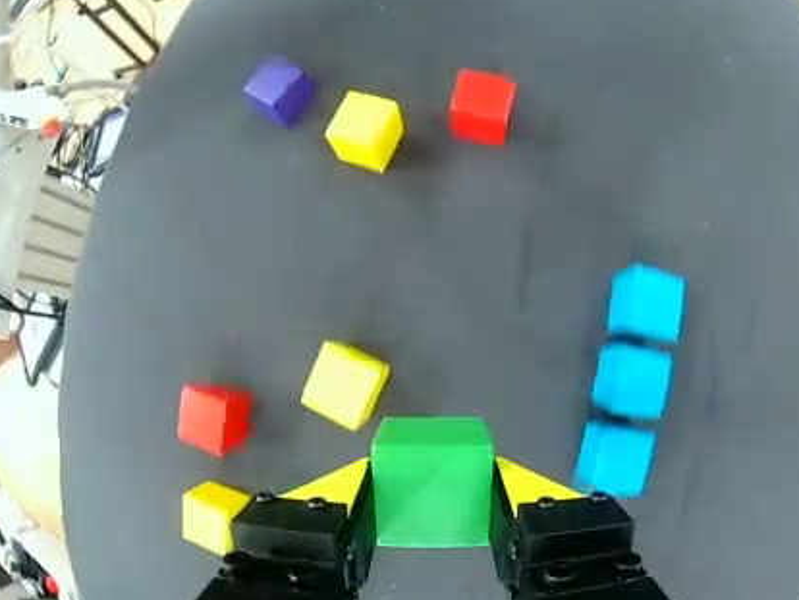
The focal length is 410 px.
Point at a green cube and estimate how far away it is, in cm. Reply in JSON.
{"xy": [431, 463], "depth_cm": 9.4}
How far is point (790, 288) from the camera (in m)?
0.212
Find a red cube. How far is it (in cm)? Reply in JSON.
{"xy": [483, 97], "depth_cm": 19.5}
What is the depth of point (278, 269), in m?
0.218
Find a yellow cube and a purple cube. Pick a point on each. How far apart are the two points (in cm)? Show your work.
Yellow cube: at (346, 382), depth ≈ 18.2 cm
Purple cube: at (282, 89), depth ≈ 19.7 cm
Gap across the image ≈ 17.0 cm
Depth gap = 19.7 - 18.2 = 1.5 cm
Distance = √(gap across the image² + depth gap²) = √(17.0² + 1.5²) = 17.1 cm
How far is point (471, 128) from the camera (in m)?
0.210
